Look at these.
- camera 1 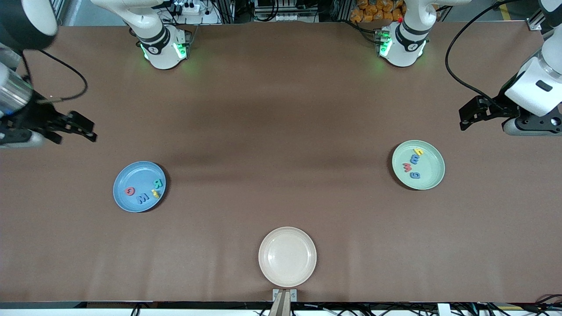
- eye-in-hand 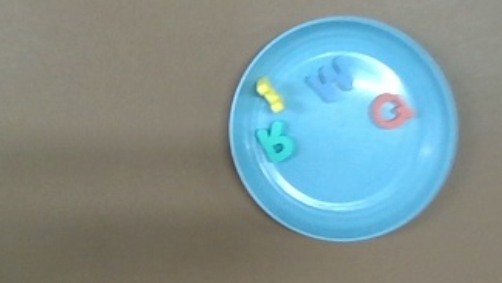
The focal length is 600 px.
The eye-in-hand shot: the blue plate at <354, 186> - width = 20.0 centimeters
